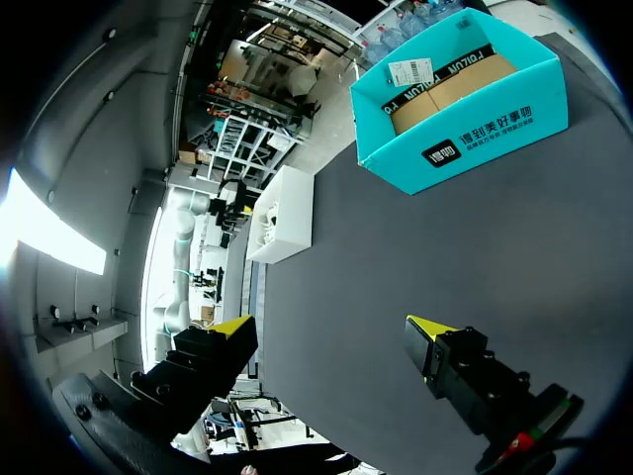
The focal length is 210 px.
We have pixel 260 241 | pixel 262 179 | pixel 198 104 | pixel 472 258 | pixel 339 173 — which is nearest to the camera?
pixel 472 258

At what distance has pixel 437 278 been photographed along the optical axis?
340mm

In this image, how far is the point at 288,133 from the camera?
10.221 feet

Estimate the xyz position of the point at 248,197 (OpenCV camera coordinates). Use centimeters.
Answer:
(-151.5, -84.6, 353.1)

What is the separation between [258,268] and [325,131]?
7.611ft

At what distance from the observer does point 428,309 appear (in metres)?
0.341

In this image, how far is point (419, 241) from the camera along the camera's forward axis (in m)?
0.388

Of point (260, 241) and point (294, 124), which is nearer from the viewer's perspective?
point (260, 241)

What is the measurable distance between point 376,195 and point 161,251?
470.3 cm

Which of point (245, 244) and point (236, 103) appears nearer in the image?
point (245, 244)

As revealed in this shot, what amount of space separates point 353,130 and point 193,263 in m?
3.645

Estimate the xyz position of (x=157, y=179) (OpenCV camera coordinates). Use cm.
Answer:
(-403.2, -148.6, 339.2)

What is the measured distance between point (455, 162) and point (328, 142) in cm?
255.9

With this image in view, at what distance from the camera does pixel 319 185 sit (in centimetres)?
76.9

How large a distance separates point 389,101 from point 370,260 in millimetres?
435

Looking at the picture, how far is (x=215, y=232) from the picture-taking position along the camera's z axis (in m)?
3.679

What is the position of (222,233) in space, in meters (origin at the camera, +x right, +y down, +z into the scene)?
(-2.096, -0.202, 3.589)

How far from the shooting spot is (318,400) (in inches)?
20.70

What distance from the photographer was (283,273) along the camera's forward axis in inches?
35.09

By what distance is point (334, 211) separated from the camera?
25.78 inches

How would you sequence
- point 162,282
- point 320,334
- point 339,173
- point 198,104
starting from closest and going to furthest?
1. point 320,334
2. point 339,173
3. point 198,104
4. point 162,282

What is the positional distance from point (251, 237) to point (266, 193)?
23.1 centimetres

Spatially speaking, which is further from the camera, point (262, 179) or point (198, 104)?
point (262, 179)
